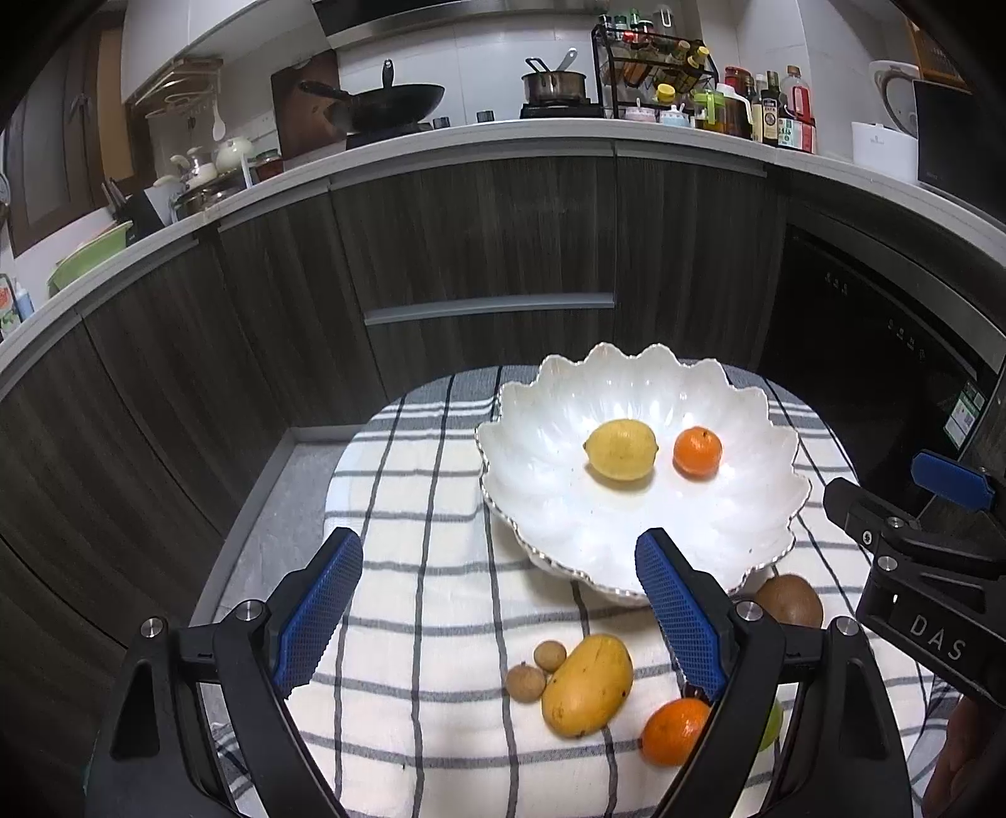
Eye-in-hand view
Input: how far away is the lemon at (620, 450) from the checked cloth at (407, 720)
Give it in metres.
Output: 0.265
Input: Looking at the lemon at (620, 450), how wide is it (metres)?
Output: 0.061
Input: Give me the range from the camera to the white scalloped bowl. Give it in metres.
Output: 0.309
